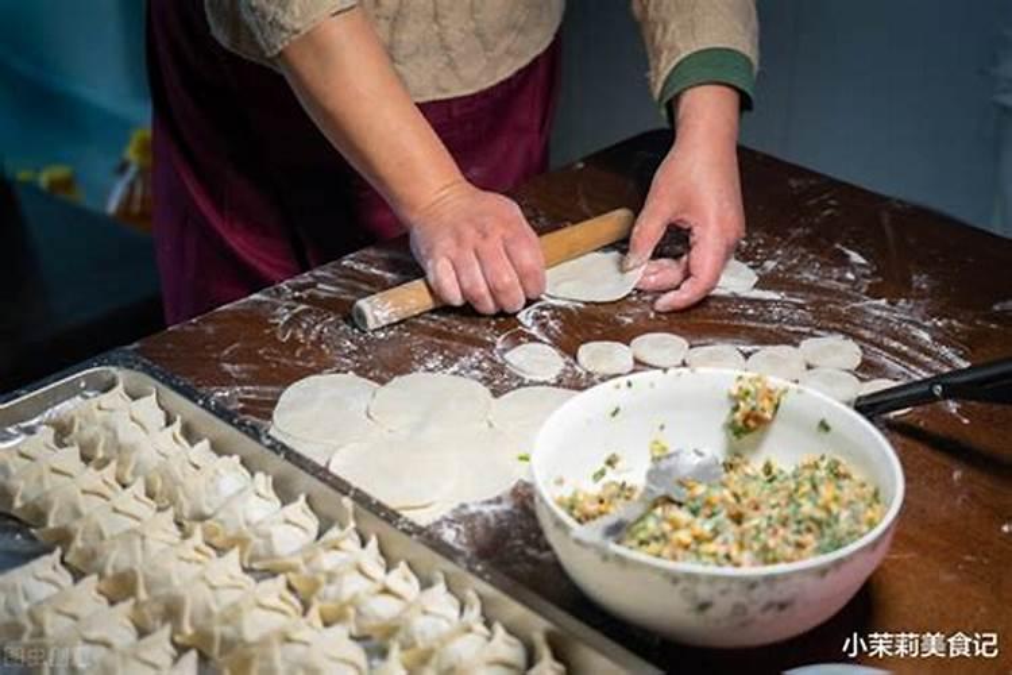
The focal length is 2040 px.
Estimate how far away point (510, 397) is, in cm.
154.9
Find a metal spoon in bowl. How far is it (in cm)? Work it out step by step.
Location: (653, 492)
Edges: (578, 540), (713, 452)
Span in the image = sqrt((713 - 578)^2 + (540 - 452)^2) = 161 px
Real span ≈ 10.3 cm
Depth = focal length * real span / span in the image = 2040 * 10.3 / 161 = 130.5 cm
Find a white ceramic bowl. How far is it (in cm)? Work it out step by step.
Location: (702, 585)
Edges: (532, 458), (883, 555)
Span in the image = sqrt((883 - 532)^2 + (555 - 458)^2) = 364 px
Real span ≈ 23.0 cm
Depth = focal length * real span / span in the image = 2040 * 23.0 / 364 = 128.9 cm
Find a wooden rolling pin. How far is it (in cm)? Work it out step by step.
Location: (551, 247)
Edges: (354, 317), (632, 220)
Span in the image = sqrt((632 - 354)^2 + (317 - 220)^2) = 294 px
Real span ≈ 24.8 cm
Depth = focal length * real span / span in the image = 2040 * 24.8 / 294 = 172.1 cm
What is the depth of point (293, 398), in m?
1.547
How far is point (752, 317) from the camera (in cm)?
166.8
